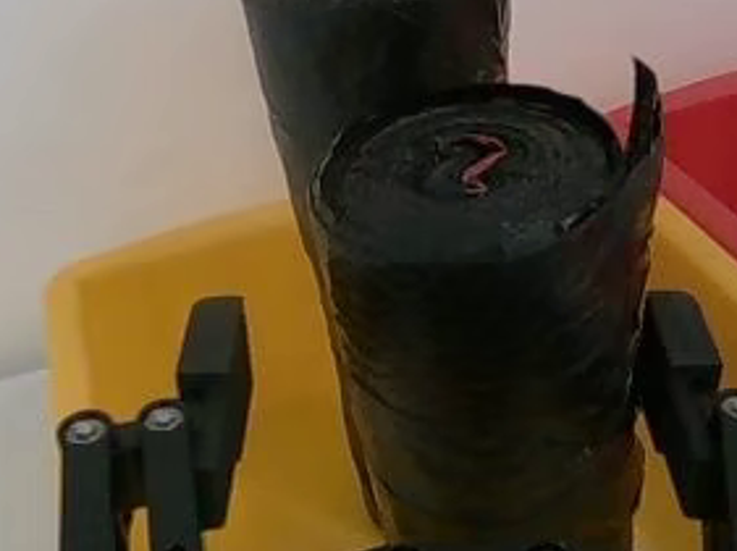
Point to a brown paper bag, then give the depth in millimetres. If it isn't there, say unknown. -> unknown
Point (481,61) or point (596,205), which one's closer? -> point (596,205)
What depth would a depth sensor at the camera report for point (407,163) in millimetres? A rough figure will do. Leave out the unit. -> 147
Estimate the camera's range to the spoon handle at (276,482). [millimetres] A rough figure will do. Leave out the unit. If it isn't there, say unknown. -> unknown
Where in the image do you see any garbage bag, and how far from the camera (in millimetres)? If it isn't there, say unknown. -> (486,313), 130 mm
